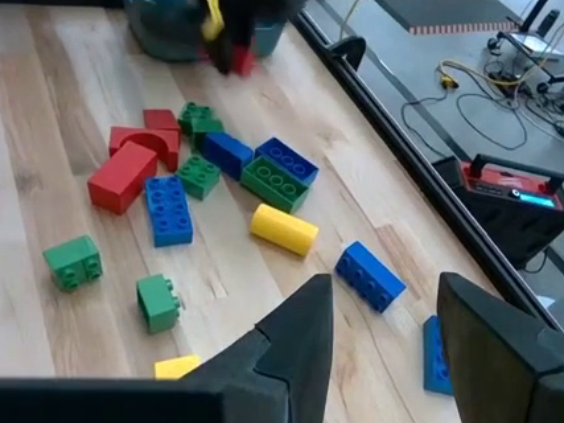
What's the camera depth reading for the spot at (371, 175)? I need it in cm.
Somewhere near 51.6 centimeters.
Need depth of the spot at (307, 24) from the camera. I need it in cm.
Close to 68.8 centimeters.
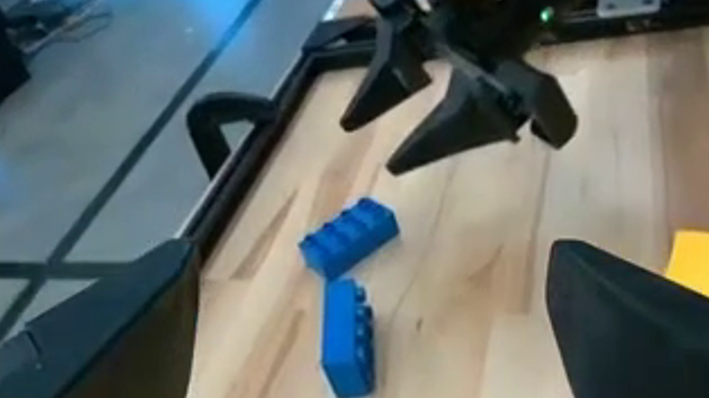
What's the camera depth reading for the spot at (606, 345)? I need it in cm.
Somewhere near 9.2 centimeters.
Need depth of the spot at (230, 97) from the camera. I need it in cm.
Close to 68.1 centimeters.
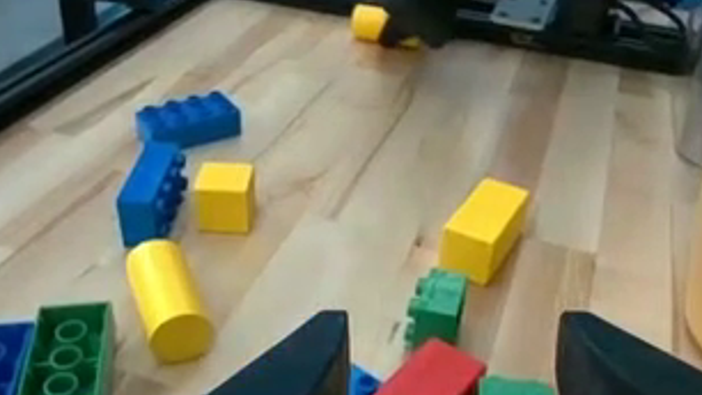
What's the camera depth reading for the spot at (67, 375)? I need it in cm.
Somewhere near 31.6 centimeters.
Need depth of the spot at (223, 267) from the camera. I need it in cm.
Close to 41.4 centimeters.
